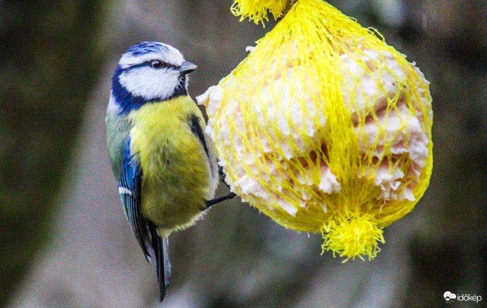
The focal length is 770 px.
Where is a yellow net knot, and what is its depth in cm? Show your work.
Pixel: (352, 237)
Edge pixels: (323, 237), (383, 238)
Span in pixels = sqrt((383 - 323)^2 + (238 - 237)^2) = 60 px
Real span: about 2.1 cm
Distance from the camera = focal length * real span / span in pixels = 770 * 2.1 / 60 = 26.9 cm
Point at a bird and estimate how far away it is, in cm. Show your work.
Pixel: (160, 148)
Edge pixels: (148, 41), (161, 301)
Span in pixels = sqrt((161 - 148)^2 + (301 - 41)^2) = 260 px
Real span: about 11.7 cm
Distance from the camera = focal length * real span / span in pixels = 770 * 11.7 / 260 = 34.6 cm
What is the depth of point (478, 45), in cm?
32.4
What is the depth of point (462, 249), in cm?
36.1
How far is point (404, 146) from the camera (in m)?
0.265
